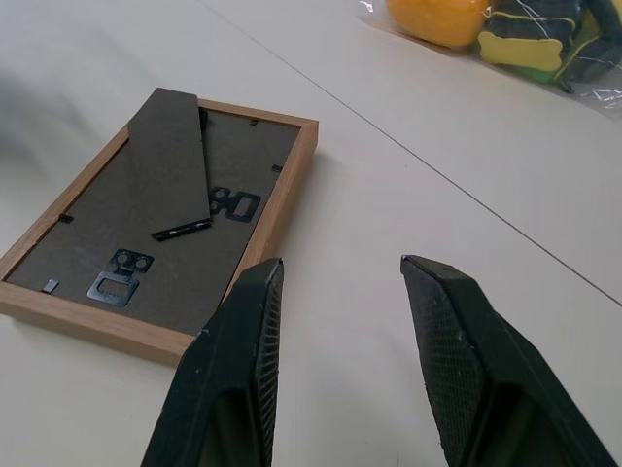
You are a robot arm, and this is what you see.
In this photo, does point (397, 20) lie less than 0.26 m from the point the shot was taken from? Write 1 for yes and 0 for no.
0
Tell me the distance between point (368, 34) and point (598, 23). Measure in meters. No need to be exact.
0.19
Is the distance from the camera to point (471, 436) greater than the distance to point (116, 365)? Write 1 for yes and 0 for no.
0
What's the distance between point (131, 331) and point (116, 365)? Measure in meters. No need to be exact.
0.03
Depth reading at point (598, 23)? Measure in meters. No need to be exact.
0.31
How far back from the lens is point (131, 331)? Measure in meters. No need to be exact.
0.15
What distance is point (423, 27) from the camera at? Measure in meters. No need to be exact.
0.36
Depth to point (368, 34), please. Measure in meters. No need to be exact.
0.38
